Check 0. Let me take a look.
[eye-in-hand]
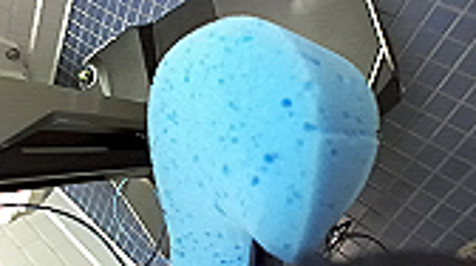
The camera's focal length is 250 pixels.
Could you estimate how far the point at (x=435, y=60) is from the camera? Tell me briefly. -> The point at (x=435, y=60) sits about 0.550 m away.
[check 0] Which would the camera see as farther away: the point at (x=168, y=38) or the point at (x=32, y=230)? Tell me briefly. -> That's the point at (x=32, y=230).
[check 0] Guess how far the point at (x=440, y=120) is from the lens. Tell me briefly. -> The point at (x=440, y=120) sits about 0.563 m away.
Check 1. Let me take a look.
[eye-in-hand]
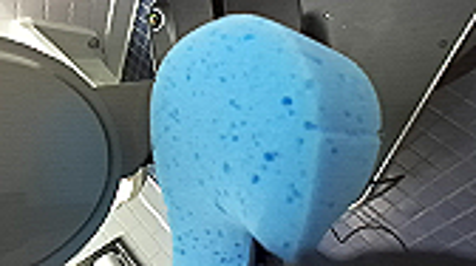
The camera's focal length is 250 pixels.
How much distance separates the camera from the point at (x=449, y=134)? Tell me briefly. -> That's 0.604 m.
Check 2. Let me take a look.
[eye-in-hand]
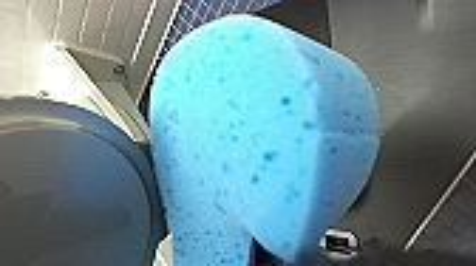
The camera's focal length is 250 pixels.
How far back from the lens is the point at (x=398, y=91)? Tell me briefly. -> 0.379 m, roughly.
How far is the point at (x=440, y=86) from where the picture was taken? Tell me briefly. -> About 0.349 m.
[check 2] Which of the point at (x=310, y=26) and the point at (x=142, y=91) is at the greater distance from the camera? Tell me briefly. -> The point at (x=142, y=91) sits farther back.
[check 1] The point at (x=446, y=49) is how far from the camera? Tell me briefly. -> The camera is 0.335 m from the point at (x=446, y=49).
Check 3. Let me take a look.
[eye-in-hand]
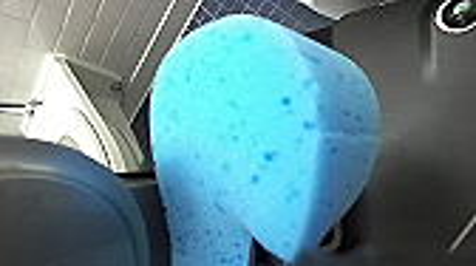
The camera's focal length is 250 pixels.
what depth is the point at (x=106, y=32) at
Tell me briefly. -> Close to 1.014 m.
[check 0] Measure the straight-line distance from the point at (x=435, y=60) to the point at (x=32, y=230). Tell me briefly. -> ~1.450 m
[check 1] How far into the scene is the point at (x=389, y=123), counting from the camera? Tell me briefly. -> Estimated at 0.386 m.
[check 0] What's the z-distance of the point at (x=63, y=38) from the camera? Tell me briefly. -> It's roughly 1.077 m from the lens.
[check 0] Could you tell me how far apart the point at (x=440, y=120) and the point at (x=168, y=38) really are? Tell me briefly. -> Close to 0.647 m.
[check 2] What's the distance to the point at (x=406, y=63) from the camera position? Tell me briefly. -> Roughly 0.372 m.
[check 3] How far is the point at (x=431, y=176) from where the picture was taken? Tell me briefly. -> 0.348 m, roughly.
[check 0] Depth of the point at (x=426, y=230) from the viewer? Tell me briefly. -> Its depth is about 0.607 m.
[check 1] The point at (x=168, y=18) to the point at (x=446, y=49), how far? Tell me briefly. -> Around 0.561 m.
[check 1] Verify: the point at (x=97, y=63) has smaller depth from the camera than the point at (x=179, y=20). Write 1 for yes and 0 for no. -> 0
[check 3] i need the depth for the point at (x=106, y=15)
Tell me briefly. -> About 0.982 m from the camera.
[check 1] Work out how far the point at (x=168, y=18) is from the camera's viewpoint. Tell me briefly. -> The point at (x=168, y=18) sits about 0.618 m away.
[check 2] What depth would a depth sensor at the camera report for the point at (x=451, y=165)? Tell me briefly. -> Looks like 0.344 m.
